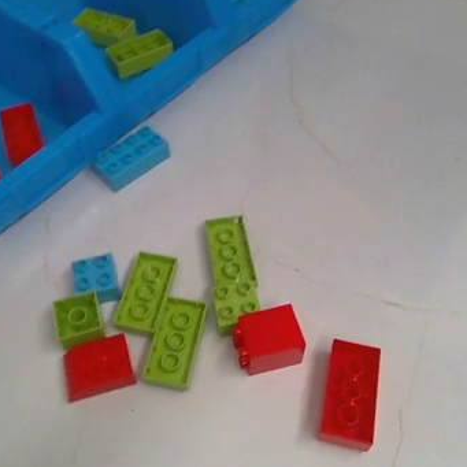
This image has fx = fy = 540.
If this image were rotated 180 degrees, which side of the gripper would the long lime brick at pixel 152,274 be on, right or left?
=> right
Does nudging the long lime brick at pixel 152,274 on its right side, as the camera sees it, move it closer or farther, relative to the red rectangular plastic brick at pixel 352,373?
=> farther
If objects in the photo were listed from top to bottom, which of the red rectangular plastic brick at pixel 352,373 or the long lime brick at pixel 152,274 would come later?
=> the red rectangular plastic brick
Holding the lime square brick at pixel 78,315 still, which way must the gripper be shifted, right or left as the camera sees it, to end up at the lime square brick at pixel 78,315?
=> left
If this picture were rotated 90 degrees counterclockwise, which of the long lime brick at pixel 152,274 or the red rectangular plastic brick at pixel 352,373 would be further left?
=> the long lime brick
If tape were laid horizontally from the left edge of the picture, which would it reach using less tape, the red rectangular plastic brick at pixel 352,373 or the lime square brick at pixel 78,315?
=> the lime square brick
